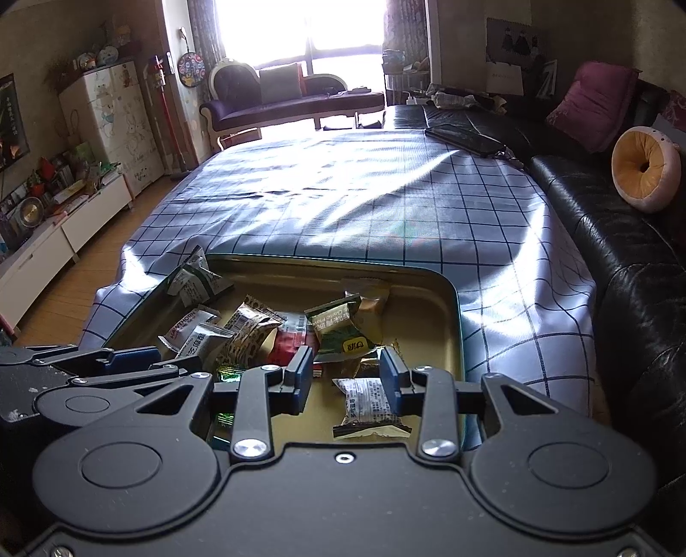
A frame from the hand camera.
Question: Estimate depth: point (231,260).
(A) 152.3 cm
(B) 94.3 cm
(C) 36.2 cm
(D) 58.4 cm
Answer: (C)

Question: Estimate how far from the lens point (151,50) is.
(A) 46.6 cm
(B) 364.0 cm
(C) 92.4 cm
(D) 183.4 cm
Answer: (D)

Question: How far is point (339,132) from where the picture was taken?
(A) 66.1 cm
(B) 96.3 cm
Answer: (A)

Question: Tell me the depth offset from point (234,274) to point (173,95).
(A) 355.6 cm
(B) 176.5 cm
Answer: (B)

Question: Can you see whether point (192,277) or point (350,87) is farther from the camera?
(A) point (350,87)
(B) point (192,277)
Answer: (A)

Question: dist point (234,274) to point (151,50)?
(A) 111.2 cm
(B) 179.8 cm
(C) 68.8 cm
(D) 290.7 cm
Answer: (D)

